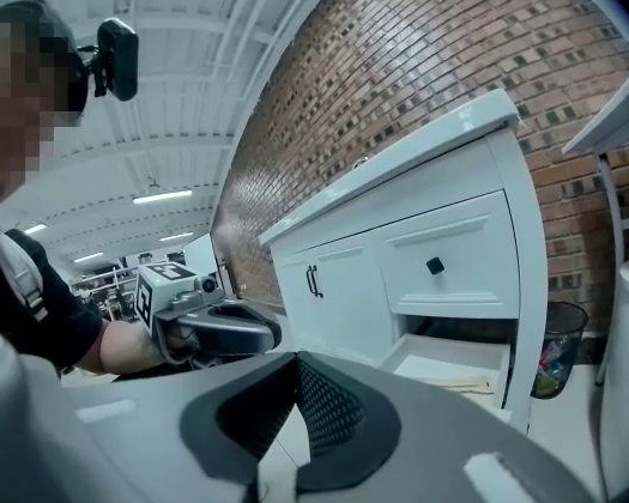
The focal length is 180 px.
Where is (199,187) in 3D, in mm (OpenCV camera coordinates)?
(-2274, -1329, 3134)

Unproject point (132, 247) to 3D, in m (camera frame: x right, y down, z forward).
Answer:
(-4.209, -0.176, 3.035)

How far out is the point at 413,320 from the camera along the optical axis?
46.2 cm

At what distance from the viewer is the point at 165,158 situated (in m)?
2.123

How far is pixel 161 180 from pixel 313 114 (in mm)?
3107

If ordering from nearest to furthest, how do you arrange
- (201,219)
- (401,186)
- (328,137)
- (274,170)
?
(401,186) → (328,137) → (274,170) → (201,219)

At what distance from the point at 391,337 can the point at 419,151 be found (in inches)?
17.22

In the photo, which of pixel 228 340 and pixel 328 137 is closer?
pixel 228 340

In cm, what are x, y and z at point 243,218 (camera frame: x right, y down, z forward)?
(-104.1, -50.2, 254.9)

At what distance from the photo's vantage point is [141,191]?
8.253 feet

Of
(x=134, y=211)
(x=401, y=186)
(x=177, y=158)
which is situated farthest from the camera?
(x=134, y=211)

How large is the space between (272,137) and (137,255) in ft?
14.093

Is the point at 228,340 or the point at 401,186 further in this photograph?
the point at 401,186

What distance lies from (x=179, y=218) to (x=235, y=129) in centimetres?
246.2

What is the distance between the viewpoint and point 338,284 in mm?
574

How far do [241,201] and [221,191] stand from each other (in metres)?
1.206

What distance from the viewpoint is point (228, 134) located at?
2268 millimetres

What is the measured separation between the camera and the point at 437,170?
29.5cm

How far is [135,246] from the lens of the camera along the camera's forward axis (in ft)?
10.097

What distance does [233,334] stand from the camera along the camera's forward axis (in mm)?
136

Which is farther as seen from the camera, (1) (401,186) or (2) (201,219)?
(2) (201,219)

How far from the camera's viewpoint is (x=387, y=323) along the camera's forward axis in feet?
1.469

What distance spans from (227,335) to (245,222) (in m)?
2.659
